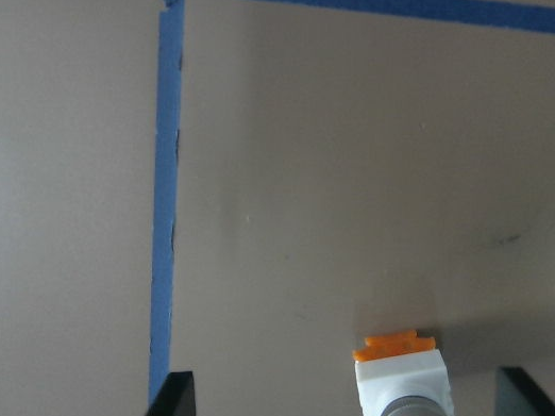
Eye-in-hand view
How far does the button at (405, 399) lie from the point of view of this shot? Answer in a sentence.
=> The button at (405, 399) is at a depth of 183 mm.
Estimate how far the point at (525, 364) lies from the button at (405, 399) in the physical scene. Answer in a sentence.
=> A straight line from the button at (405, 399) to the point at (525, 364) would be 79 mm long.
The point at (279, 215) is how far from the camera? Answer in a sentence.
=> The point at (279, 215) appears at a camera distance of 217 mm.
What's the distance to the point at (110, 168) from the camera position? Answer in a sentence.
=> The distance from the camera to the point at (110, 168) is 220 mm.
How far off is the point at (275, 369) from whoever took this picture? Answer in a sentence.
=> Along the camera's viewing axis, the point at (275, 369) is 238 mm out.
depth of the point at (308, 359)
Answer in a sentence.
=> From where the picture was taken, the point at (308, 359) is about 234 mm away.
